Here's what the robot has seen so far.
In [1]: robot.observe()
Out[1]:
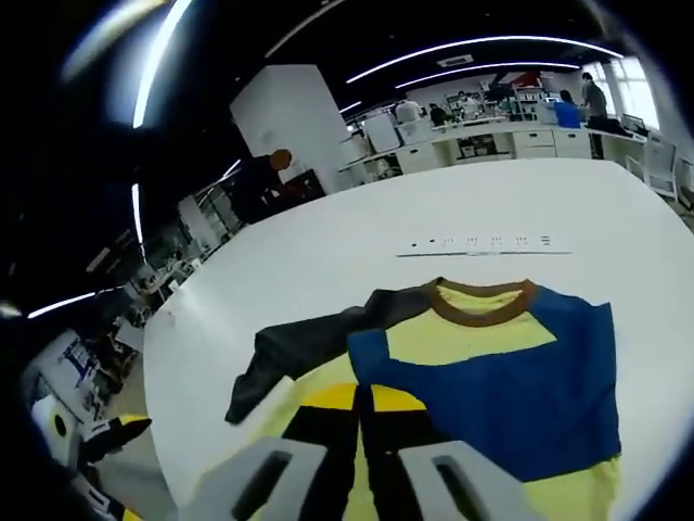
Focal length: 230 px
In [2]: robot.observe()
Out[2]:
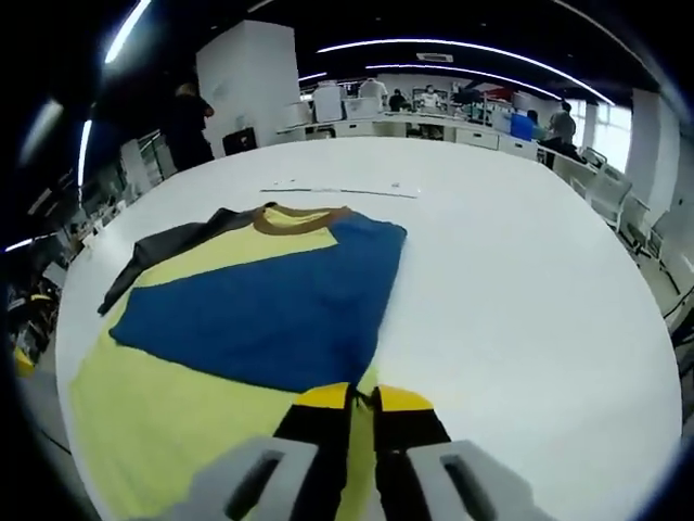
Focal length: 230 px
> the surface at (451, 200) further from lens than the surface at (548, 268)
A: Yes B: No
A
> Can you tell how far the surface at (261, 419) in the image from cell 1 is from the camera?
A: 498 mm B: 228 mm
B
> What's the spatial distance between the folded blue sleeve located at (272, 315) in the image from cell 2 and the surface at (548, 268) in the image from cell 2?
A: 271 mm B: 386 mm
A
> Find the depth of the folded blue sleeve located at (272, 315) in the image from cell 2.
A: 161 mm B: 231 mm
A
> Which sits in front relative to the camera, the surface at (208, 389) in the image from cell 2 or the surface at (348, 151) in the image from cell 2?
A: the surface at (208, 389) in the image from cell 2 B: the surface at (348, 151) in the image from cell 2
A
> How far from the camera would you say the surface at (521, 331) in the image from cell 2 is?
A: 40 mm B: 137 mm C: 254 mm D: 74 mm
B
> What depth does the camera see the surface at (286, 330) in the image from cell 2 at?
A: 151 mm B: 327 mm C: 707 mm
A
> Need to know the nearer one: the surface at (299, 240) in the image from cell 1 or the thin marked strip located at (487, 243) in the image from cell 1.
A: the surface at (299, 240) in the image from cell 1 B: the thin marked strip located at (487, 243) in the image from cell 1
B
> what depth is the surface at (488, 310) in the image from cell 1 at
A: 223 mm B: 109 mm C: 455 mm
A
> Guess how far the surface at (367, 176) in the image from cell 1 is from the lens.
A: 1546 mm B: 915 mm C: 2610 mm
C
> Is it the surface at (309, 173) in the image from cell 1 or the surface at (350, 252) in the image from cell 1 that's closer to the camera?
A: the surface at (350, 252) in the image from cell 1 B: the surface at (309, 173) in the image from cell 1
A
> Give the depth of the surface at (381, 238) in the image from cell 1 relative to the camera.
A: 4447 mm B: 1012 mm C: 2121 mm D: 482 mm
D
